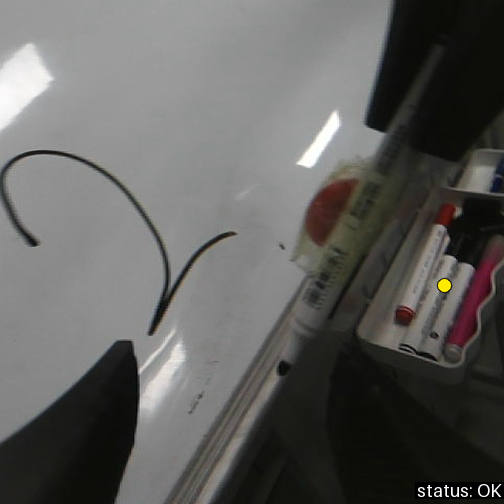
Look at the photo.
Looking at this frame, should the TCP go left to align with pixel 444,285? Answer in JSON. {"answer": false}
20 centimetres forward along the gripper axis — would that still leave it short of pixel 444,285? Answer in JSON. {"answer": true}
